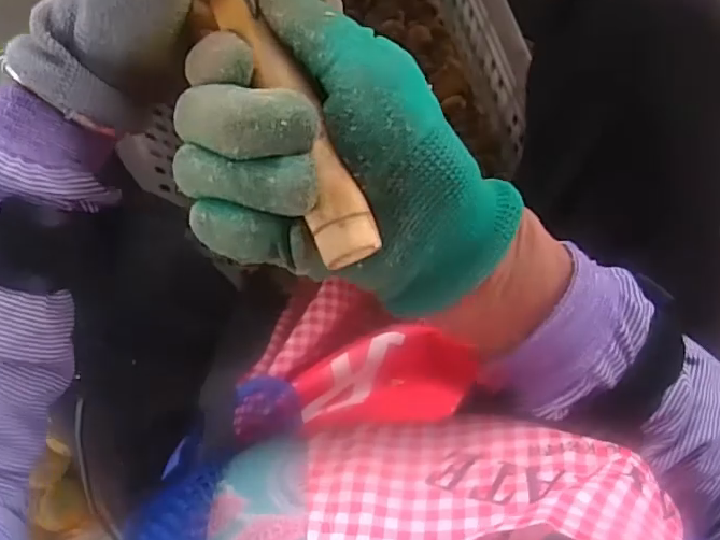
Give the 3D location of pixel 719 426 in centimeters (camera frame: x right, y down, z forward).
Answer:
(15.6, 5.7, 24.5)

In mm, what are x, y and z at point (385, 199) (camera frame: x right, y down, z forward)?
(8, -23, 214)

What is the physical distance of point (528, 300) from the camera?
24.2cm

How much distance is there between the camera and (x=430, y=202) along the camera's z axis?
8.56 inches

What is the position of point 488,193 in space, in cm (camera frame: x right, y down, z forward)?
(4.6, -2.8, 23.4)

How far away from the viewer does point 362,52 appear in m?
0.210

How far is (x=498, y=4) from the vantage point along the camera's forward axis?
50.1 centimetres

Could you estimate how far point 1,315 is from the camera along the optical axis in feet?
0.793

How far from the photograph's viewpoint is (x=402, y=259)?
227 mm

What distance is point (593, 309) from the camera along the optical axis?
0.790 ft

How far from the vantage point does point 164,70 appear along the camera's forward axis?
24.2cm

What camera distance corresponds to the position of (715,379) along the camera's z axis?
0.255 metres
